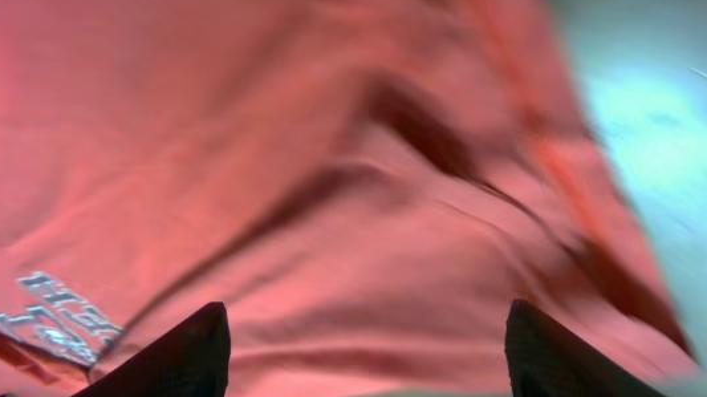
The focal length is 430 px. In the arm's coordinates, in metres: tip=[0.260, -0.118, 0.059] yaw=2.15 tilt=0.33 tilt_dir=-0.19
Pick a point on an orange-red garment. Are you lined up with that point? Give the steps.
Orange-red garment: pixel (267, 130)
Going straight down, the gripper lands at: (413, 154)
Offset right in the image: about -0.056 m
Offset up in the image: about 0.000 m
Image right, in the arm's axes = (cos(yaw), sin(yaw)) = (cos(2.15), sin(2.15)) = (-0.547, 0.837)
Image up, in the arm's axes = (-sin(yaw), cos(yaw)) = (-0.837, -0.547)
Move = offset right * image right + offset up * image up = -0.056 * (-0.547, 0.837) + 0.000 * (-0.837, -0.547) = (0.031, -0.047) m
New position = tip + move = (0.260, -0.118) + (0.031, -0.047) = (0.291, -0.165) m
Distance to move = sqrt(0.031^2 + (-0.047)^2) = 0.056 m
Lined up (within 0.02 m)? 0.056 >= 0.02, so no
